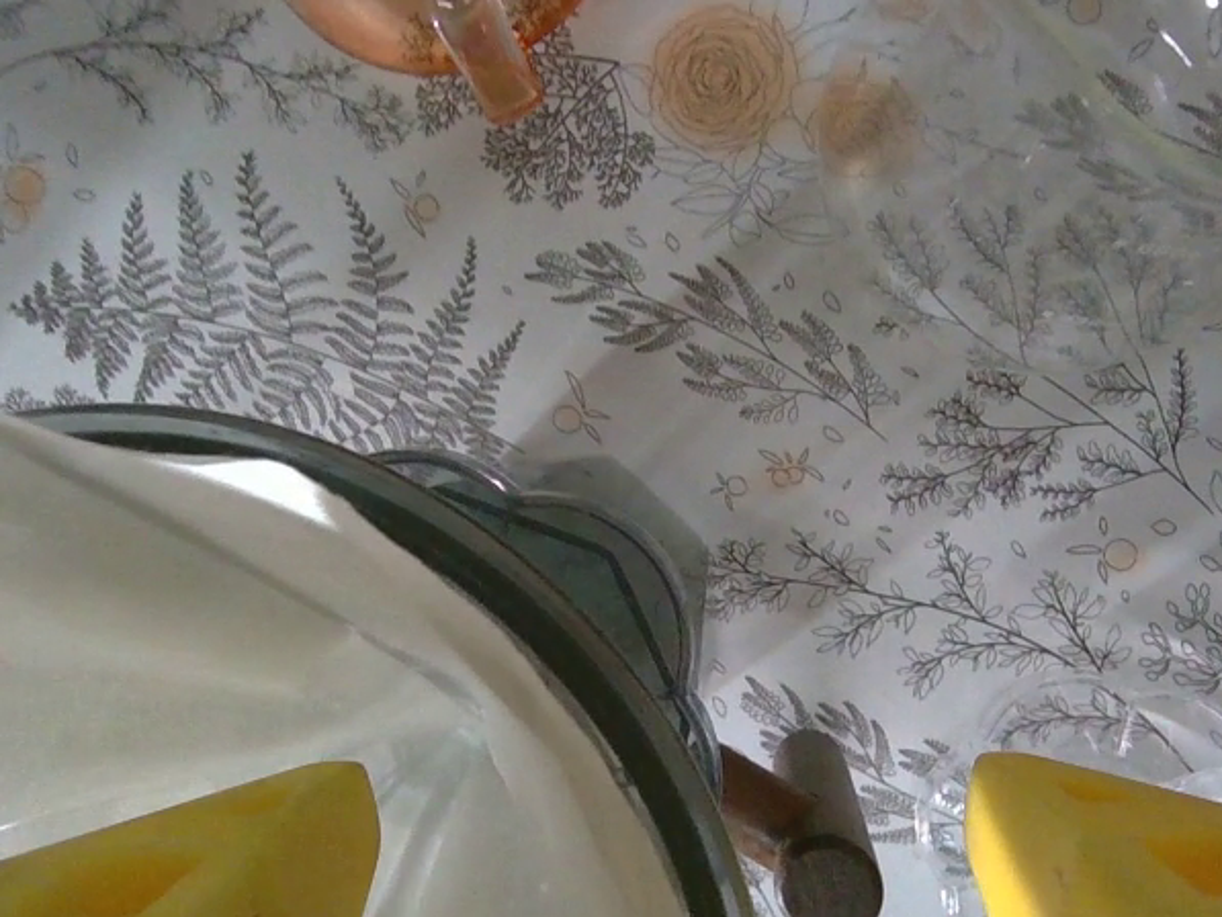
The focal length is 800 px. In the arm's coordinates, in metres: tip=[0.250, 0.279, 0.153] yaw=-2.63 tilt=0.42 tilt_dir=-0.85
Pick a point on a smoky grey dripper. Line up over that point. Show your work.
Smoky grey dripper: at (615, 615)
Where the gripper would land: (691, 691)
Error right in the image ≈ -0.012 m
Error up in the image ≈ 0.013 m
Image right, in the arm's axes = (cos(yaw), sin(yaw)) = (cos(-2.63), sin(-2.63)) = (-0.872, -0.490)
Image up, in the arm's axes = (-sin(yaw), cos(yaw)) = (0.490, -0.872)
Move = error right × image right + error up × image up = -0.012 × (-0.872, -0.490) + 0.013 × (0.490, -0.872) = (0.017, -0.005) m
New position = tip + move = (0.250, 0.279) + (0.017, -0.005) = (0.267, 0.274) m
Length of the move = √(0.017² + (-0.005)²) = 0.018 m
Lined up before moving (within 0.02 m)? 0.018 < 0.02, so yes
